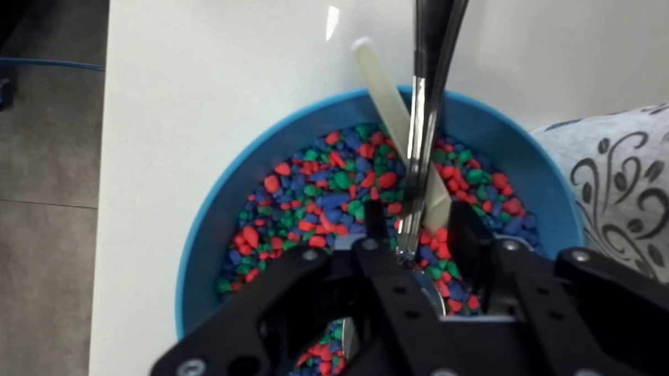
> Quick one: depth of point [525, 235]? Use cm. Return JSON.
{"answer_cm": 18.8}
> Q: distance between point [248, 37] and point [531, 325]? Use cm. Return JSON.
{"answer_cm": 18.2}
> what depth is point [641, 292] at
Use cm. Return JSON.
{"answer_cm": 10.1}
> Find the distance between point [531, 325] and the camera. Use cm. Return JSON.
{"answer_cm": 8.5}
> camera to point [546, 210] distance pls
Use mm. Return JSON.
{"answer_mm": 182}
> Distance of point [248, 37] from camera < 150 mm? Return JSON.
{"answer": false}
